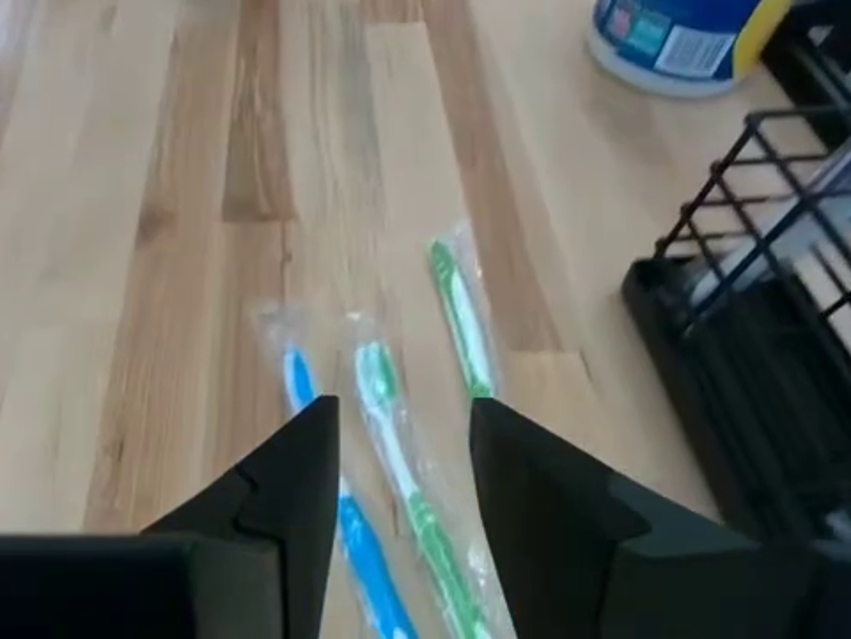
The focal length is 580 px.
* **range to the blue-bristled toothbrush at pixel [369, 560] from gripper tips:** 125 millimetres.
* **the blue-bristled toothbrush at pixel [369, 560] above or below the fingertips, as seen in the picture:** Below.
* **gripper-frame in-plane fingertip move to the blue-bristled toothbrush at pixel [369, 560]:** Left: 4 millimetres and down: 102 millimetres.
